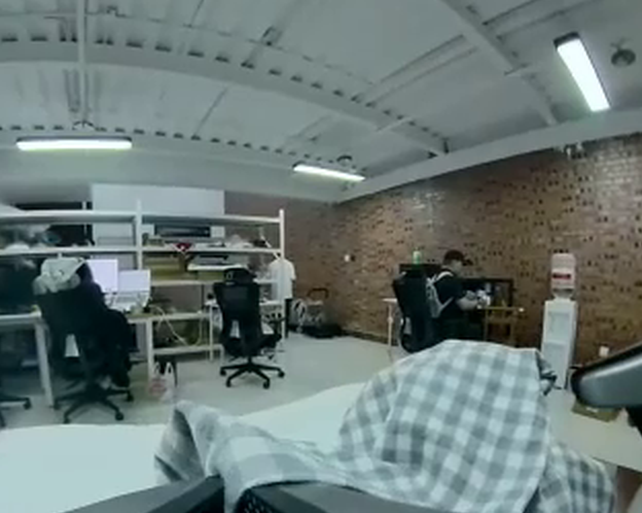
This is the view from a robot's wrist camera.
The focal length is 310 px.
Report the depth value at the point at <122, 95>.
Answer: 2.492 m
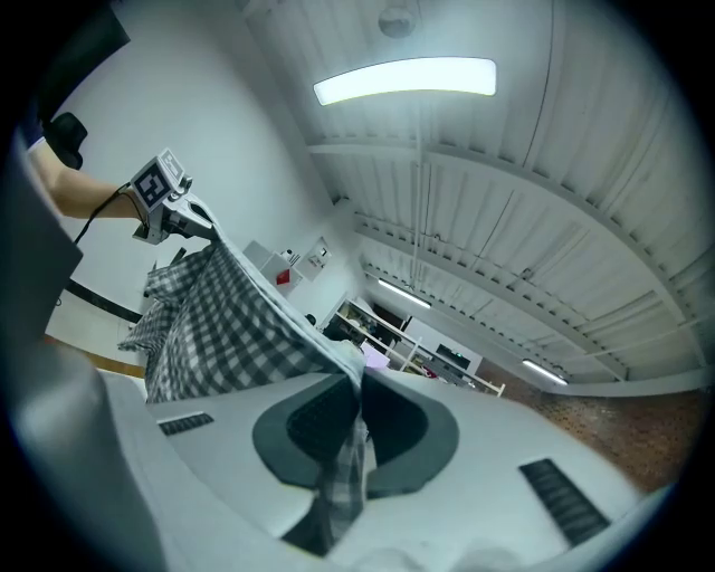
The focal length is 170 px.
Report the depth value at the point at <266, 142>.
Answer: 1.276 m
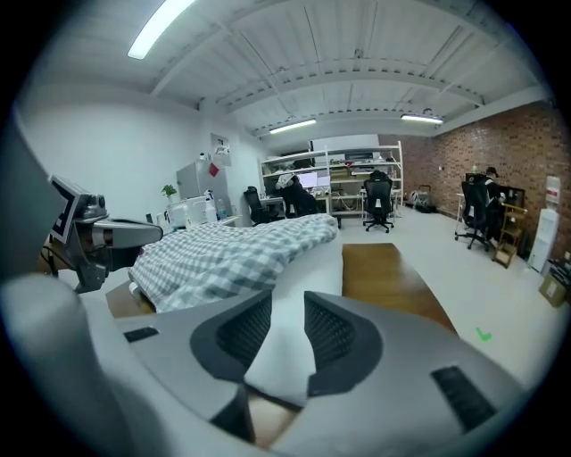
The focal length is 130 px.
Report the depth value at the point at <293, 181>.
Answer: 2.167 m
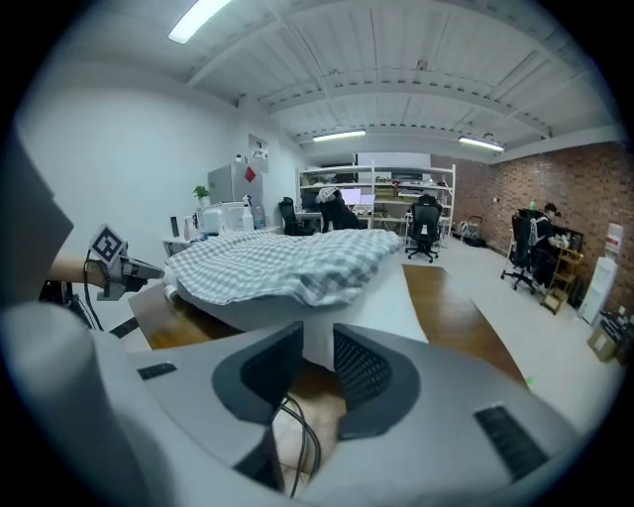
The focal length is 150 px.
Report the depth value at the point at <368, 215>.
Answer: 2.601 m
